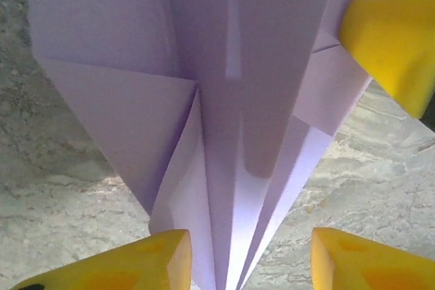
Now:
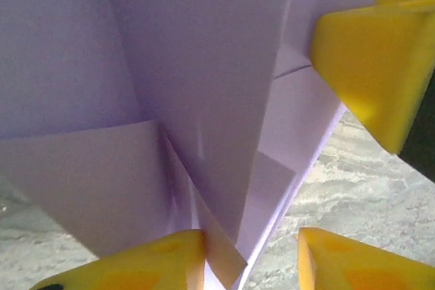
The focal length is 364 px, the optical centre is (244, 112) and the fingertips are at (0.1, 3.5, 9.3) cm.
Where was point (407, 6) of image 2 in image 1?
out of view
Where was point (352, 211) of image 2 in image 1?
[358, 189]
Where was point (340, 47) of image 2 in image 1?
[371, 23]
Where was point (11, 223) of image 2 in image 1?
[62, 169]
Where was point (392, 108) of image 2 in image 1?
[419, 76]
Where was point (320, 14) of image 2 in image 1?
out of view
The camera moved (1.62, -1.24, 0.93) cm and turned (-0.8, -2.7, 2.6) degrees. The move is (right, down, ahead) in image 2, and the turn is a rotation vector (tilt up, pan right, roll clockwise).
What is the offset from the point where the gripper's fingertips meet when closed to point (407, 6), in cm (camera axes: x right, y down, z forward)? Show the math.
In image 1: out of view, so can't triangulate
Depth ≈ 8.4 cm
Right of the camera = (x − centre x) × depth ÷ focal length = (407 − 244) × 8.4 ÷ 364 = 3.8 cm
Down from the camera = (y − centre y) × depth ÷ focal length = (6 − 112) × 8.4 ÷ 364 = -2.4 cm
From the fingertips = (right, down, depth) − fingertips = (3.8, -2.4, 8.4) − (0.1, 3.5, 9.3) = (3.7, -5.9, -0.9) cm
Between the fingers? no
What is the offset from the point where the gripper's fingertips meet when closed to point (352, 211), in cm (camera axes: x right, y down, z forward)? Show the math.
In image 1: (358, 189)
Lens distortion: small
With the camera's turn undone = (358, 189) rotated by (0.8, 2.7, -2.6) degrees = (380, 179)
Disparity in y = 179 − 211 = -32 px
Pixels from centre = 179 − 112 = 67 px
Depth = (focal length × move down − pixels from centre × move ahead) ÷ disparity = (364 × (-1.24) − 67 × 0.93) ÷ (-32) = (-451.36 − 62.31) ÷ (-32) = -513.67 ÷ (-32) = 16.1 cm
Right of the camera = (x − centre x) × depth ÷ focal length = (352 − 244) × 16.1 ÷ 364 = 4.8 cm
Down from the camera = (y − centre y) × depth ÷ focal length = (211 − 112) × 16.1 ÷ 364 = 4.4 cm
From the fingertips = (right, down, depth) − fingertips = (4.8, 4.4, 16.1) − (0.1, 3.5, 9.3) = (4.7, 0.9, 6.8) cm
Between the fingers? no
